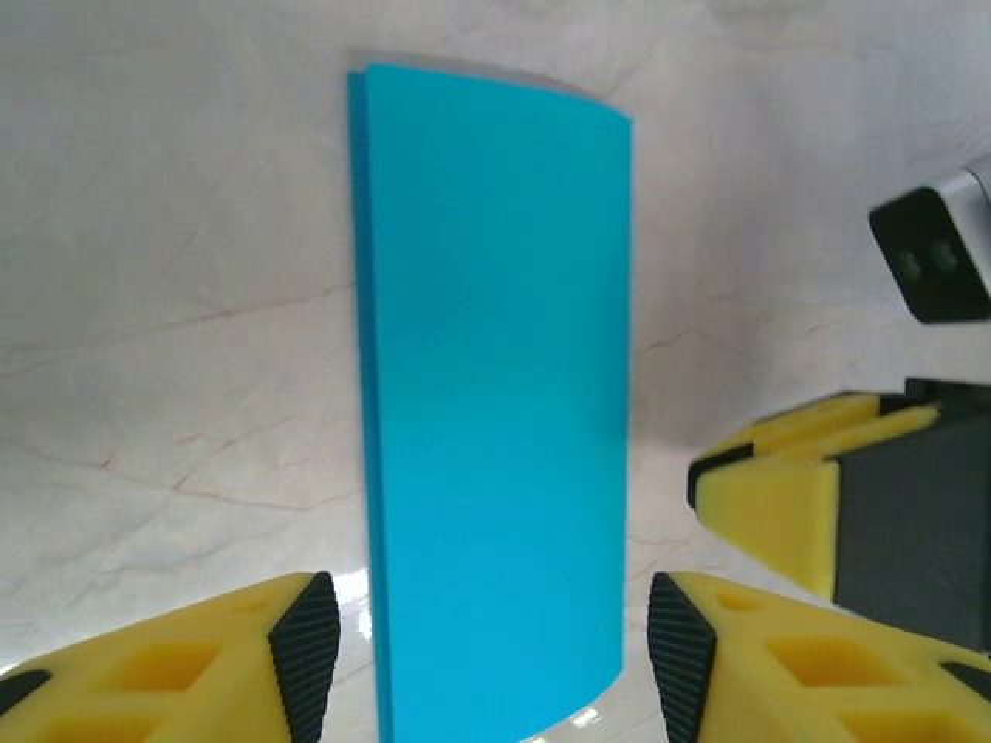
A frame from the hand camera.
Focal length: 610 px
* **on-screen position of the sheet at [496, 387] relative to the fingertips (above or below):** above
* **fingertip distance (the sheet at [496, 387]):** 9.2 centimeters
